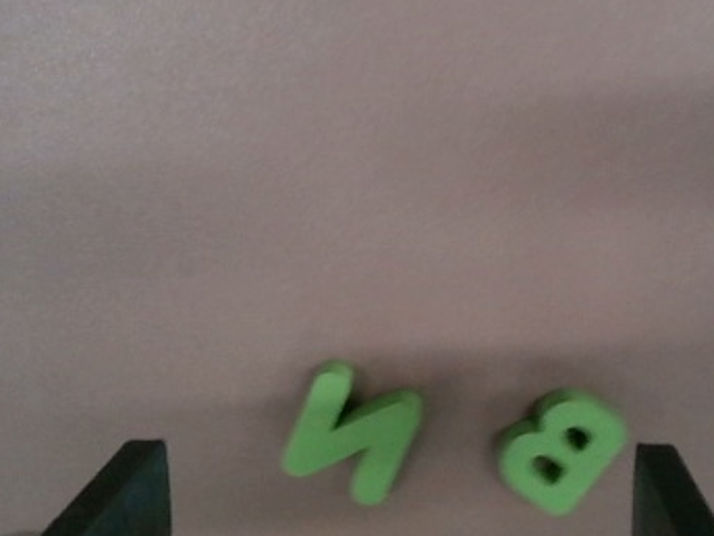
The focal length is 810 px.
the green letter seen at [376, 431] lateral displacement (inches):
0.4 left
